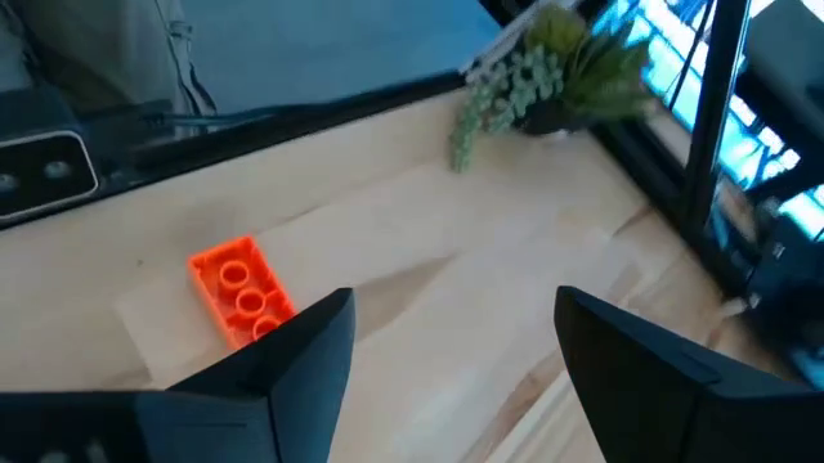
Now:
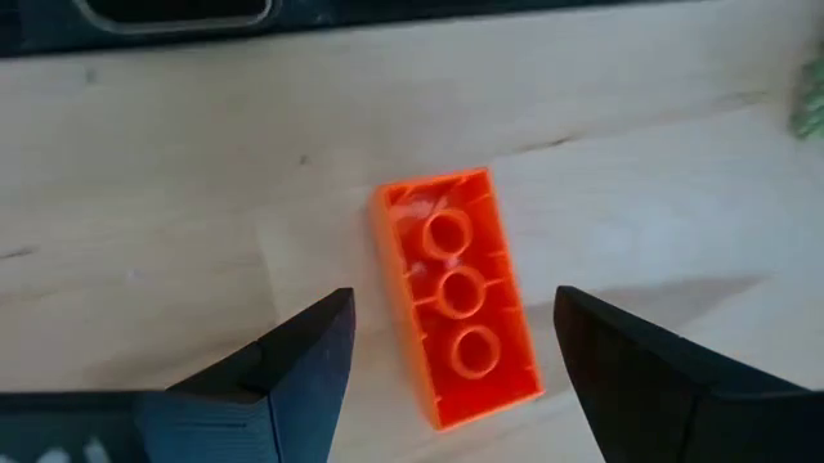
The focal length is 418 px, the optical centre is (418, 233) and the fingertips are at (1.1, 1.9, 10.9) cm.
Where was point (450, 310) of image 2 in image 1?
[246, 313]
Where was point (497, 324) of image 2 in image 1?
[277, 313]
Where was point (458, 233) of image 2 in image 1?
[243, 272]
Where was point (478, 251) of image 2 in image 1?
[257, 279]
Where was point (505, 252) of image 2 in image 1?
[271, 274]
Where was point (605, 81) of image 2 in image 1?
[329, 172]
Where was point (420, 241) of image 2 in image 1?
[220, 282]
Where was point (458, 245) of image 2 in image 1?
[244, 278]
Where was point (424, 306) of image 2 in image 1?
[231, 317]
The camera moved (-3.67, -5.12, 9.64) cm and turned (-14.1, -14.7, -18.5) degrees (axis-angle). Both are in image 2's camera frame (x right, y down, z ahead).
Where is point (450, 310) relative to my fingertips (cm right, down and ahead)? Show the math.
Match in image 1: (246, 313)
Lens distortion: small
With the camera's turn undone = (246, 313) rotated by (14.1, 14.7, 18.5) degrees = (362, 171)
Shift in y = 171 - 310 = -139 px
Pixels from centre = 171 - 233 = -62 px
Depth = (focal length * move down - pixels from centre * move ahead) / shift = (418 * (-5.12) - (-62) * 9.64) / (-139) = (-2140.16 - (-597.68)) / (-139) = -1542.48 / (-139) = 11.1 cm
Right of the camera = (x - centre x) * depth / focal length = (450 - 418) * 11.1 / 418 = 0.8 cm
Down from the camera = (y - centre y) * depth / focal length = (310 - 233) * 11.1 / 418 = 2.0 cm
From the fingertips = (right, down, depth) - fingertips = (0.8, 2.0, 11.1) - (1.1, 1.9, 10.9) = (-0.3, 0.1, 0.2) cm
Between the fingers? yes
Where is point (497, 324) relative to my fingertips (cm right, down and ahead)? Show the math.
Match in image 1: (277, 313)
Lens distortion: small
With the camera's turn undone = (277, 313) rotated by (14.1, 14.7, 18.5) degrees = (388, 180)
Shift in y = 180 - 324 = -144 px
Pixels from centre = 180 - 233 = -53 px
Depth = (focal length * move down - pixels from centre * move ahead) / shift = (418 * (-5.12) - (-53) * 9.64) / (-144) = (-2140.16 - (-510.92)) / (-144) = -1629.24 / (-144) = 11.3 cm
Right of the camera = (x - centre x) * depth / focal length = (497 - 418) * 11.3 / 418 = 2.1 cm
Down from the camera = (y - centre y) * depth / focal length = (324 - 233) * 11.3 / 418 = 2.5 cm
From the fingertips = (right, down, depth) - fingertips = (2.1, 2.5, 11.3) - (1.1, 1.9, 10.9) = (1.0, 0.6, 0.4) cm
Between the fingers? yes
